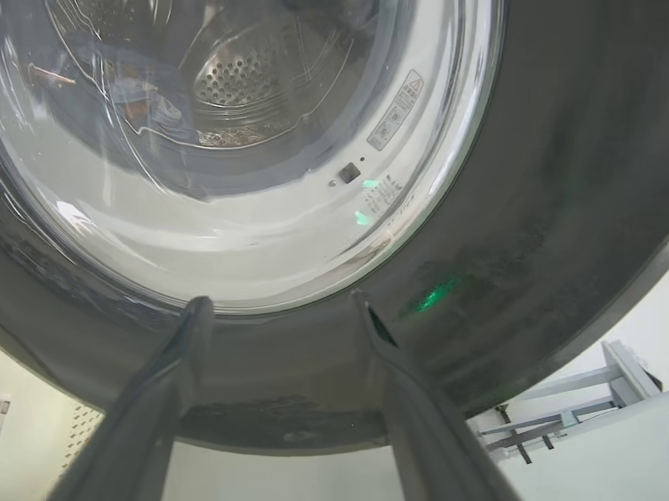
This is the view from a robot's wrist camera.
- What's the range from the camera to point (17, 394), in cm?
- Close to 36.3 cm.
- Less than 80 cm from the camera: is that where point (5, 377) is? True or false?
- true
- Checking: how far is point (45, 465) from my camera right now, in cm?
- Roughly 35.1 cm from the viewpoint.
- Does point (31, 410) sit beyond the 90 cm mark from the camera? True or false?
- false
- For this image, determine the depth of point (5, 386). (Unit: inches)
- That's 14.1 in.
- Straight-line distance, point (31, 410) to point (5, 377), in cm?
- Best guess: 5.2 cm.
